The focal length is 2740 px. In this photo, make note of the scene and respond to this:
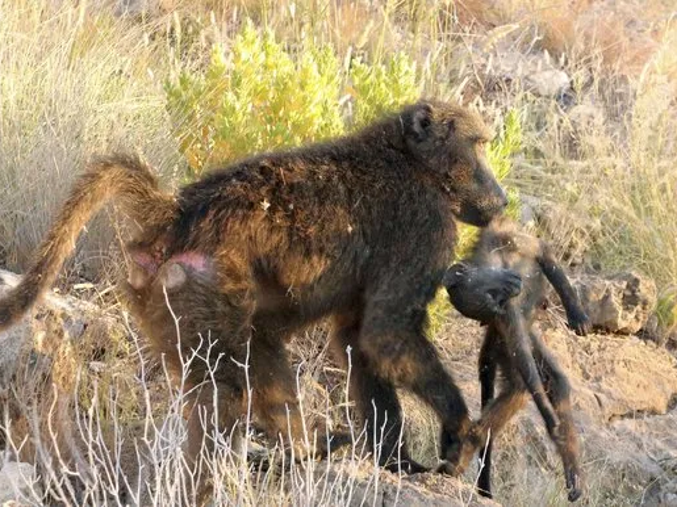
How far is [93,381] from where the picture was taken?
1108 cm

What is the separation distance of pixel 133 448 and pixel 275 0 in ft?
31.0

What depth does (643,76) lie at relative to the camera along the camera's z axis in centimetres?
1815

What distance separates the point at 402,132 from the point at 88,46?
639 centimetres

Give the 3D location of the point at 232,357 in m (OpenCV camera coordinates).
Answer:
(-0.36, 0.35, 9.25)

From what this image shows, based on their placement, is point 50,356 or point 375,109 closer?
point 50,356

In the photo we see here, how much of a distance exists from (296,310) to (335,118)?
11.6 feet

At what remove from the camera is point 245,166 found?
10.0m

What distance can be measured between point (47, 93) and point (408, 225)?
461 centimetres

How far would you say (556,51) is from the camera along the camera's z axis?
22.7m

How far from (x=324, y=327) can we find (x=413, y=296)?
330cm

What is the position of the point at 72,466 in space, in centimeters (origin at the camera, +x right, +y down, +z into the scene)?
(-102, 82, 1056)

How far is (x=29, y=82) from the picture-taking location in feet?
47.4

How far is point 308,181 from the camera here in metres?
9.95

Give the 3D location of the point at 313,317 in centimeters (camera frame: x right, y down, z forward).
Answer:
(-9, 24, 1013)

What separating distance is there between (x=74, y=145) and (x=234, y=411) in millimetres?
4662

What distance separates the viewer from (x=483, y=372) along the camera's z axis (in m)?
11.2

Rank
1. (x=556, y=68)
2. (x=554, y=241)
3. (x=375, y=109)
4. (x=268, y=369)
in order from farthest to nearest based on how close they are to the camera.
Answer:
(x=556, y=68) → (x=554, y=241) → (x=375, y=109) → (x=268, y=369)

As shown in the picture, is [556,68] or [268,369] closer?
[268,369]

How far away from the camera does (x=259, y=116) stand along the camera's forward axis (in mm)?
13422

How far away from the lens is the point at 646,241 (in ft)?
55.3

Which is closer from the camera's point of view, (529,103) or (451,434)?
(451,434)

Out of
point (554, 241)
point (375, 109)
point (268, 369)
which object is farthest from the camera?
point (554, 241)
